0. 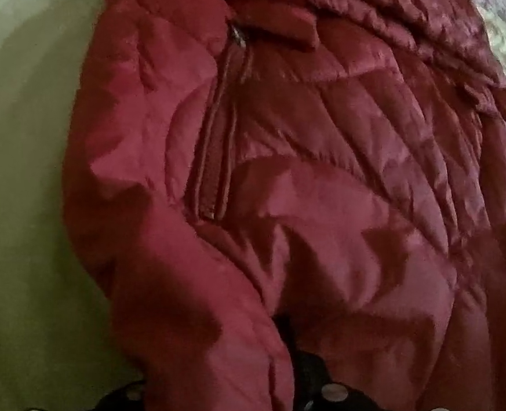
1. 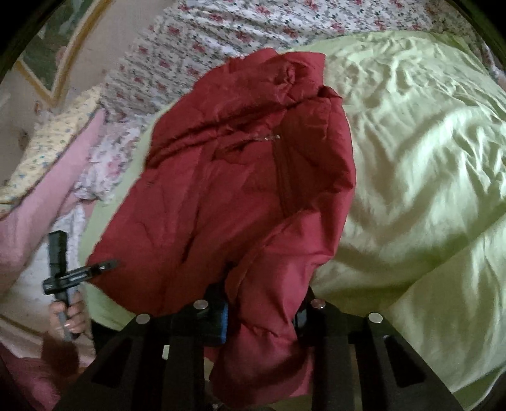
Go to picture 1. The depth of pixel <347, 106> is 23.4 centimetres.
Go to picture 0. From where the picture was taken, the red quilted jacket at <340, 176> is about 18.0 centimetres away.
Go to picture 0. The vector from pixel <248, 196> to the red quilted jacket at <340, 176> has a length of 5.6 centimetres.
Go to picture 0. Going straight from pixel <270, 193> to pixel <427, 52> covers 27.4 centimetres.
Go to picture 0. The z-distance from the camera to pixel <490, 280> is 19.5 centimetres.
